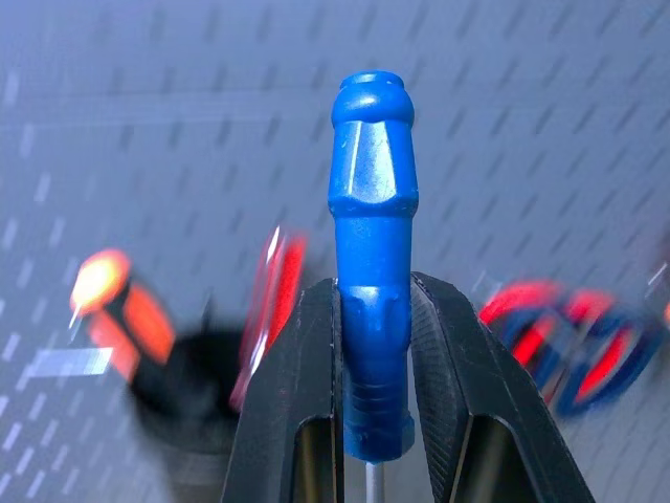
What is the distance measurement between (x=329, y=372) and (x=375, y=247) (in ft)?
0.106

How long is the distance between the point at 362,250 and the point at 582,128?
246 mm

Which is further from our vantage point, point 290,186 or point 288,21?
point 290,186

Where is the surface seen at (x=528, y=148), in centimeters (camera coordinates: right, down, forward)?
(12.5, -6.8, 26.3)

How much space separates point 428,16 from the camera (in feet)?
0.742

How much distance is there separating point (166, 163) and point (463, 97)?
18.1cm

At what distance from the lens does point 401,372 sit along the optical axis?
0.315 feet

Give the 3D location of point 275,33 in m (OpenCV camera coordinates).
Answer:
(-0.032, -0.119, 0.219)

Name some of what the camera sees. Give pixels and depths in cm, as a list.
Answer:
- blue-handled screwdriver (373, 305): 9.0 cm

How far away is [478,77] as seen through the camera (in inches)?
9.52

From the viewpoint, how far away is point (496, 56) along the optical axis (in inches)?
9.39

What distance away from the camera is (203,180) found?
0.245m

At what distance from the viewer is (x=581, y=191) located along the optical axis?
0.280 m

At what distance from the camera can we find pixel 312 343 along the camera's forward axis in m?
0.072

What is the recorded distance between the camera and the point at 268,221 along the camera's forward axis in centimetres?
25.8

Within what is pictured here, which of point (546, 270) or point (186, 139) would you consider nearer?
point (186, 139)

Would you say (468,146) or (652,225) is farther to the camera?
(652,225)

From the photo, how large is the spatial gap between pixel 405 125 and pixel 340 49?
0.513 feet
